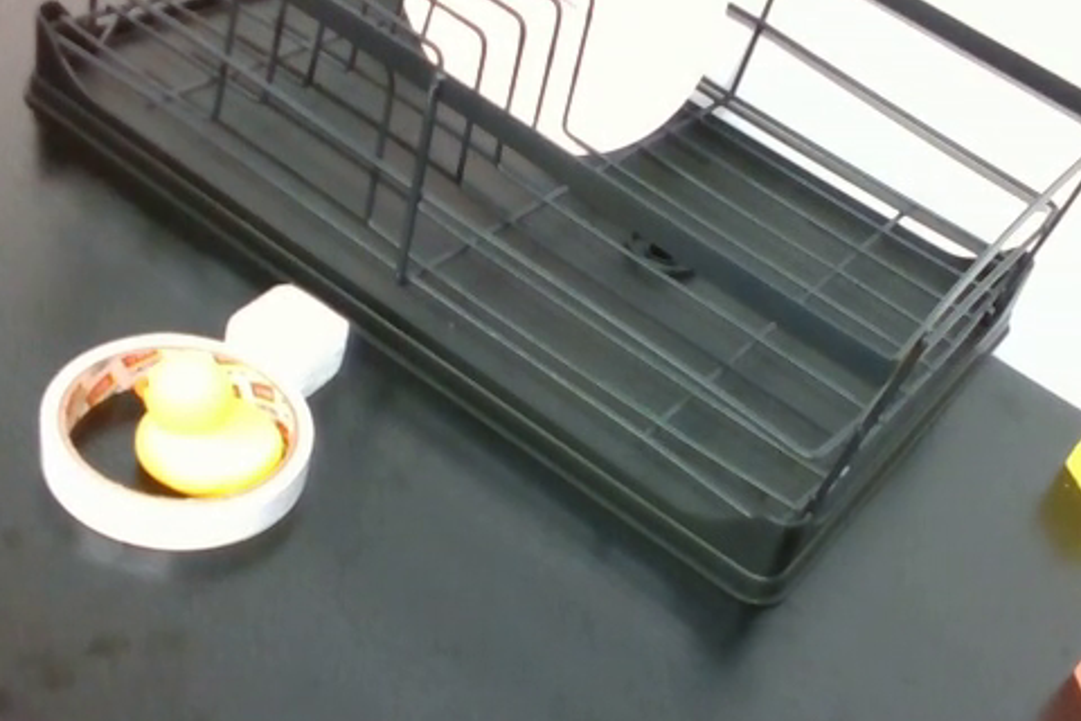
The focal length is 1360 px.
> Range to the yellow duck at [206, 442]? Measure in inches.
Somewhere near 19.8 in.
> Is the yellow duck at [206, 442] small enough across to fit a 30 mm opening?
no
